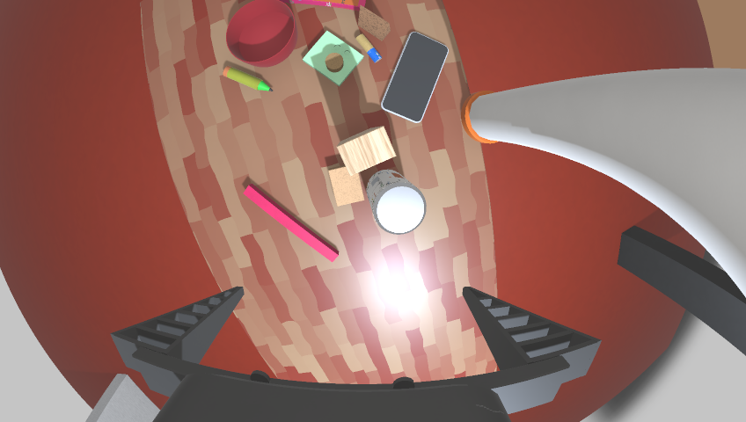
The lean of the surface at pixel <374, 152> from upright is 90°.
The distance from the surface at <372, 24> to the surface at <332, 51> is 0.07 meters.
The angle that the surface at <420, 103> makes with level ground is 0°.
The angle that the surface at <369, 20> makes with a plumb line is 0°.
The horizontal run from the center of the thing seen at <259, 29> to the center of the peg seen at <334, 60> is 0.12 meters.
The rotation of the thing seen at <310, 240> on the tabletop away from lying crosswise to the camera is 41°.
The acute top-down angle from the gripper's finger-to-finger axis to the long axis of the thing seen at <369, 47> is 54°.
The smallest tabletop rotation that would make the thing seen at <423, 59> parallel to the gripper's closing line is 68°.
